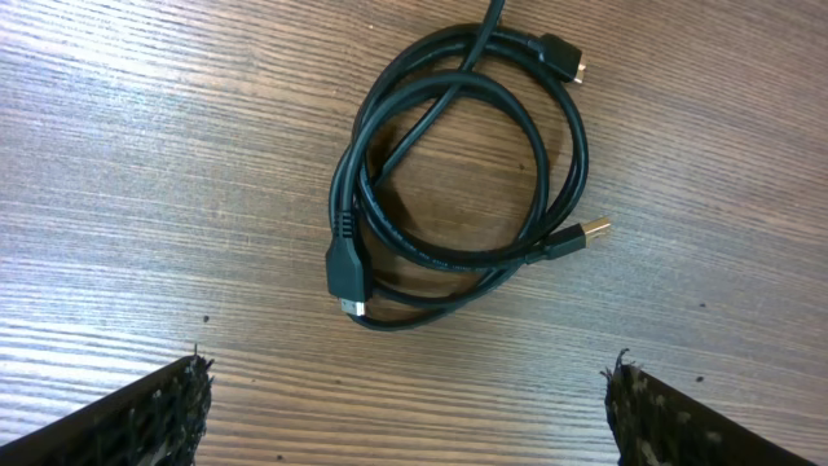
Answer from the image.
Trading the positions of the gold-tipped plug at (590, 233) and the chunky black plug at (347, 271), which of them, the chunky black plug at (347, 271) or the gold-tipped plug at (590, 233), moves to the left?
The gold-tipped plug
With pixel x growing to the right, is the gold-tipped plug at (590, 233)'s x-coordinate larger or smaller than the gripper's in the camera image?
Larger
